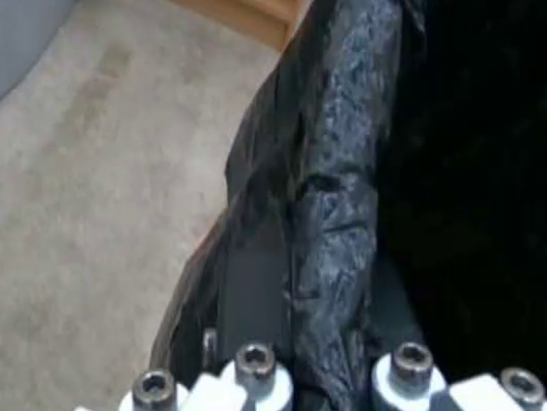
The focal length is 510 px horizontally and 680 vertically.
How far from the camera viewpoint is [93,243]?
0.61 meters

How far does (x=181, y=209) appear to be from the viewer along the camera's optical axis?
0.70 metres

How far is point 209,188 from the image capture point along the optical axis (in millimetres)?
751

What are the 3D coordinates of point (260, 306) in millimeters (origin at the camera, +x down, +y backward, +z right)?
(15, -102, -3)

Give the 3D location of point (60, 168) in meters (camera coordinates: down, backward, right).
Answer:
(-0.037, -0.670, -0.285)

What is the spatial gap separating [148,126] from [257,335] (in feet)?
2.39

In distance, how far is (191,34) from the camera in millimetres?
1006

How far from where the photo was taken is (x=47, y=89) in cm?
75.6

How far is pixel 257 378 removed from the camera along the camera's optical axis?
0.282 feet

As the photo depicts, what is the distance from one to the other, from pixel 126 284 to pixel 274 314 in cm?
52.9

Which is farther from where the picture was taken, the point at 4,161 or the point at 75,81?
the point at 75,81

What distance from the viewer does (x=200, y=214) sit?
27.94 inches

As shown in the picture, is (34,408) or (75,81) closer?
(34,408)

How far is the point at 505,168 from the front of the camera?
8.42 inches

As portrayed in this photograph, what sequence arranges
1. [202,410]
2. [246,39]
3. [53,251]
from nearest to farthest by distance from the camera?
[202,410] < [53,251] < [246,39]

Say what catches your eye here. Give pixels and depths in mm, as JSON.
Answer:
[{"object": "crinkly black bag", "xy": [337, 265], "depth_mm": 95}]

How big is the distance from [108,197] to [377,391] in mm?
628

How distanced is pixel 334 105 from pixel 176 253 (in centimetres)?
56.6
